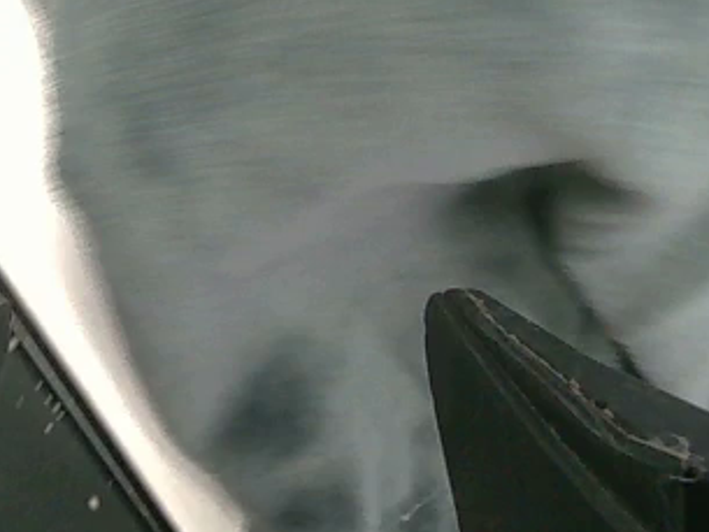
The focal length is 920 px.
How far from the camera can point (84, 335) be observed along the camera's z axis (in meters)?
0.307

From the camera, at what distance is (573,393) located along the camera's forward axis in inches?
3.91

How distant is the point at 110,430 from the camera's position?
0.315 m

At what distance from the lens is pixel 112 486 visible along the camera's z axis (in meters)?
0.318

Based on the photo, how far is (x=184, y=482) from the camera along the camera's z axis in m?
0.326

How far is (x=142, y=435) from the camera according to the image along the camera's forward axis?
32.0 centimetres

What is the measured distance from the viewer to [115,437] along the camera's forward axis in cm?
31.6
